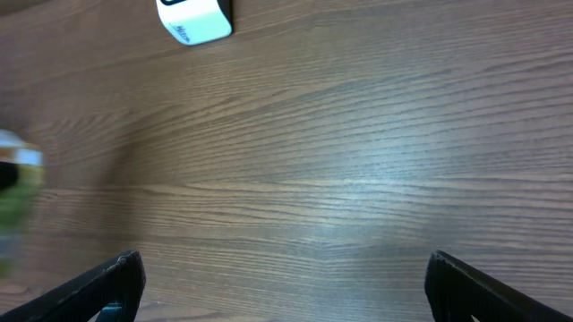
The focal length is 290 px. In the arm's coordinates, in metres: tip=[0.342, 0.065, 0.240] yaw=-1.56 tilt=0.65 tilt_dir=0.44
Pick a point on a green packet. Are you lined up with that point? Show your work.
Green packet: pixel (21, 155)
Spot straight below the gripper: (350, 222)
Offset right in the picture ≈ -0.283 m
Offset up in the picture ≈ 0.064 m
Picture right, in the arm's axes = (cos(yaw), sin(yaw)) = (cos(-1.56), sin(-1.56)) = (0.011, -1.000)
Picture up, in the arm's axes = (-sin(yaw), cos(yaw)) = (1.000, 0.011)
Move = offset right · picture right + offset up · picture up = -0.283 · (0.011, -1.000) + 0.064 · (1.000, 0.011) = (0.061, 0.284) m
Goal = tip + move = (0.342, 0.065) + (0.061, 0.284) = (0.403, 0.349) m
Distance to move = √(0.061² + 0.284²) = 0.290 m
Lined up (within 0.02 m)? 0.290 ≥ 0.02, so no
